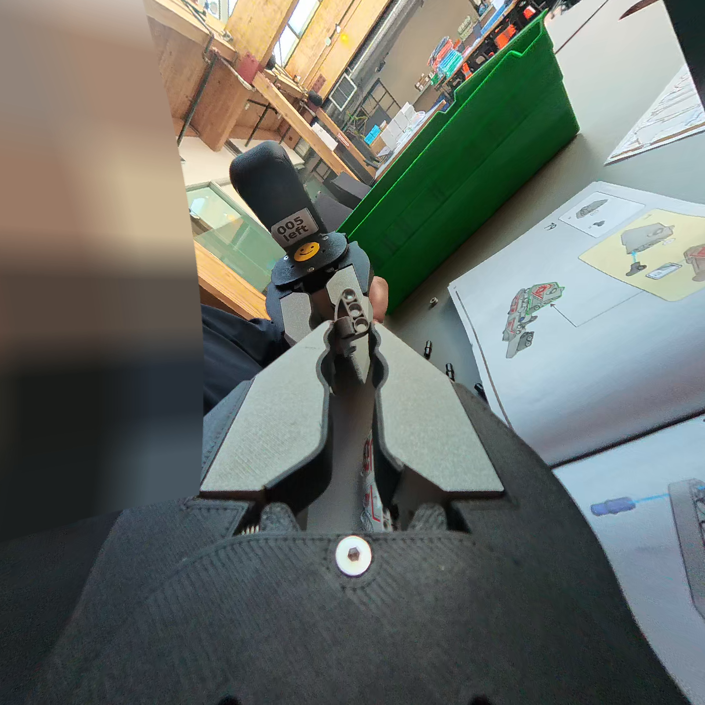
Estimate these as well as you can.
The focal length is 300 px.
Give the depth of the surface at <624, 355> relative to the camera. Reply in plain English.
Around 11.8 centimeters.
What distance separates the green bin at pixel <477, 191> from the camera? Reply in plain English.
I'd say 30.9 centimeters.
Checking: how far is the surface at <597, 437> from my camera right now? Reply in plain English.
11.5 centimeters.
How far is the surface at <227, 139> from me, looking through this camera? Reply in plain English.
Somewhere near 462.9 centimeters.
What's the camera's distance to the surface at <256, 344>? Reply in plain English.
Depth: 43.6 centimeters.
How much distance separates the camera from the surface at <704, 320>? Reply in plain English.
10.5 centimeters from the camera.
